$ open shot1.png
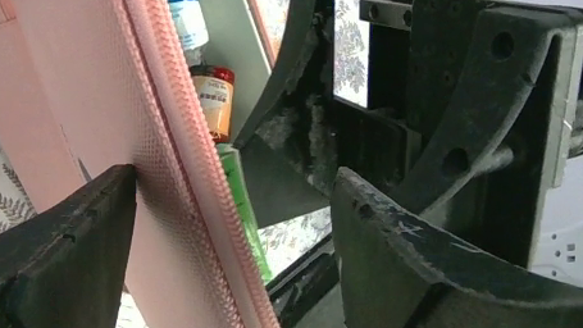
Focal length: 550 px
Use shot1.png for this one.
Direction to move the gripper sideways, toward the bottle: left.
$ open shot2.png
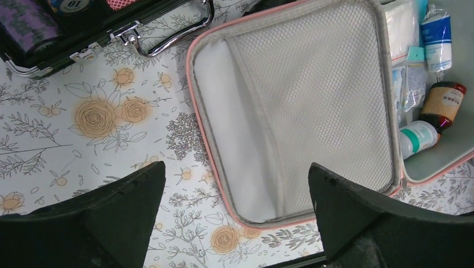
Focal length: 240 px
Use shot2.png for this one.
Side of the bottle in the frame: right.
